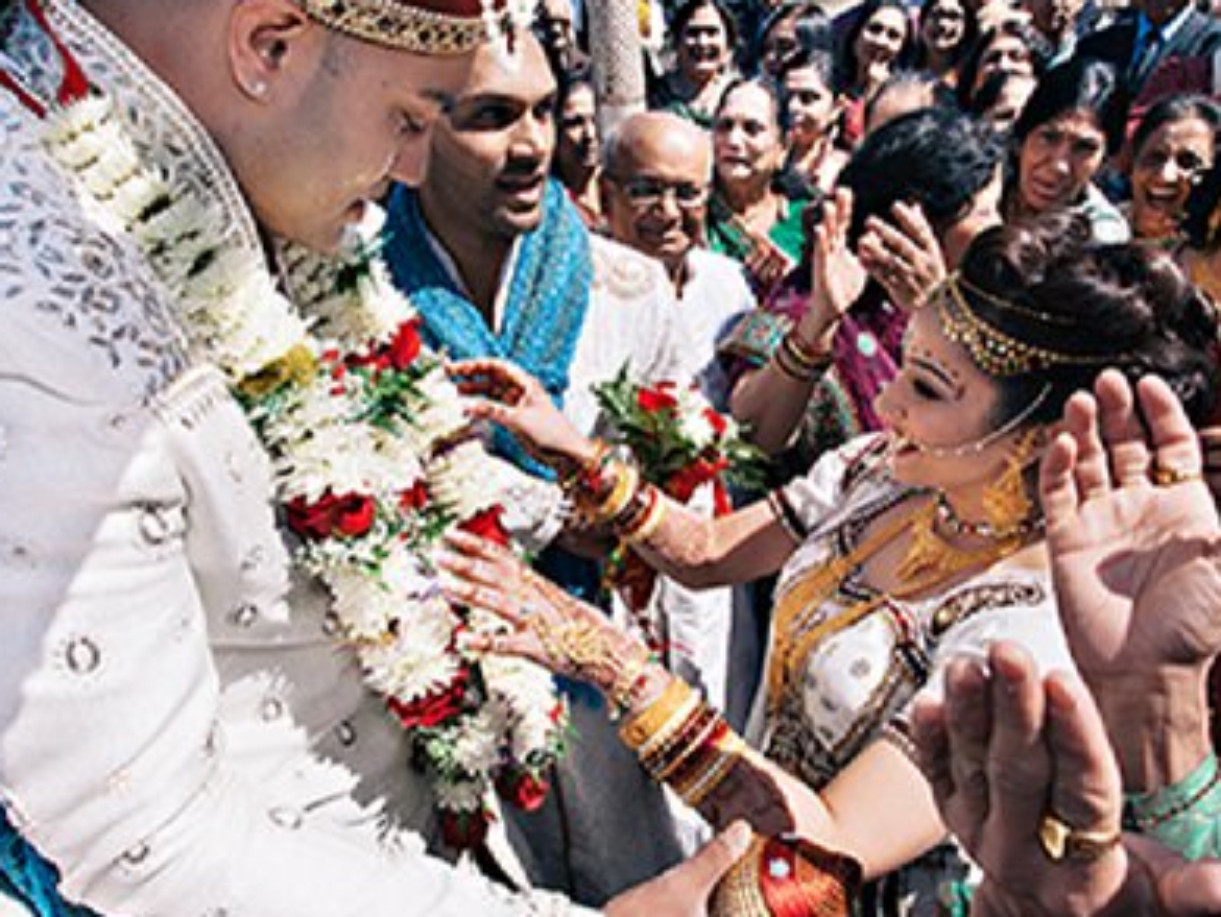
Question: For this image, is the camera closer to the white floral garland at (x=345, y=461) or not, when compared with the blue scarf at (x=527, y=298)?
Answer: Yes

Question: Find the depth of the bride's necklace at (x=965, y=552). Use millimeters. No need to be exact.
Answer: 1062 mm

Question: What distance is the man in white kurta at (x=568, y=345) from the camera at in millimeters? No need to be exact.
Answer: 1414 mm

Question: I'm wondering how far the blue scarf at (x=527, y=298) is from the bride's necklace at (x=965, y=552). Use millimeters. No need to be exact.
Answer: 592 mm

